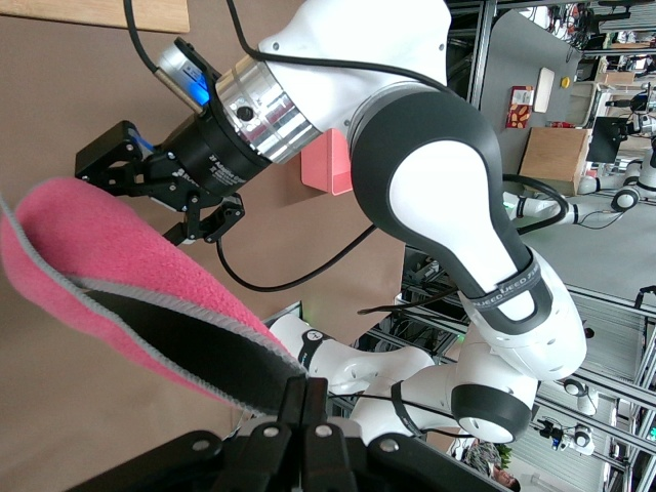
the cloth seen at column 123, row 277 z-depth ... 0.16 m
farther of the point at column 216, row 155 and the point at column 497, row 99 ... The point at column 497, row 99
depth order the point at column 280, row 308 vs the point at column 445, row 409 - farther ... The point at column 280, row 308
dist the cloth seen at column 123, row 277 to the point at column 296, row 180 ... 0.83 m
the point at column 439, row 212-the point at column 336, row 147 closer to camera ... The point at column 439, row 212
